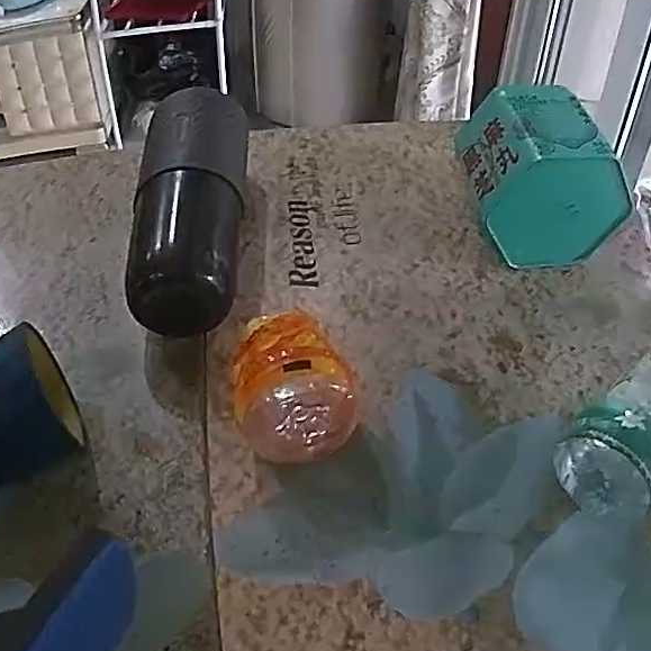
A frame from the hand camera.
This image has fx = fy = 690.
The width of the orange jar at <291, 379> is 6.3 cm.
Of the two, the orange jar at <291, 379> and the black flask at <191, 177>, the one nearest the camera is the orange jar.
